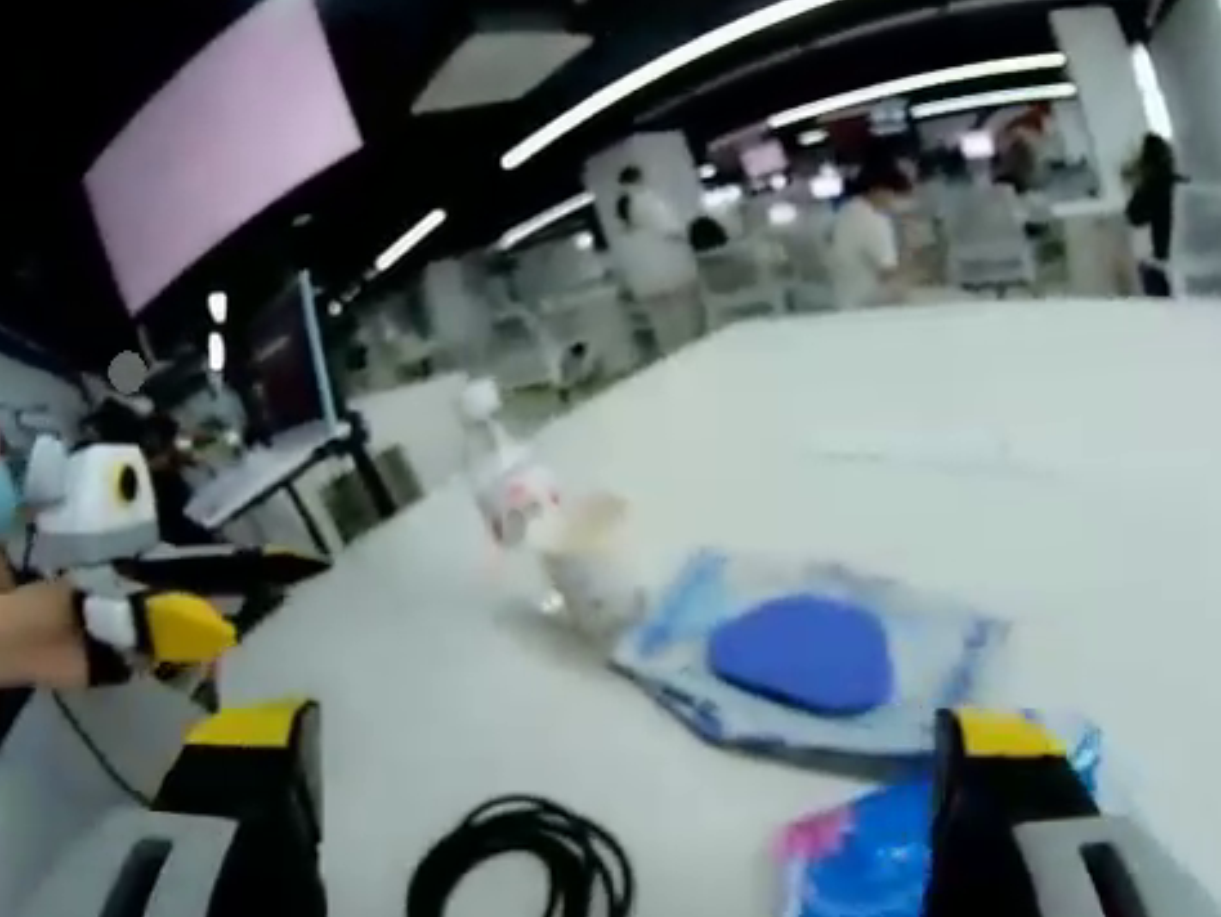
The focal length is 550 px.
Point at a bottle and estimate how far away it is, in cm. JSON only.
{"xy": [516, 488], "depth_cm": 37.1}
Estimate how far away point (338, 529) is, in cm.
185.5
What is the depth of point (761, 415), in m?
0.642
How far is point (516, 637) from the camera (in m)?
0.393
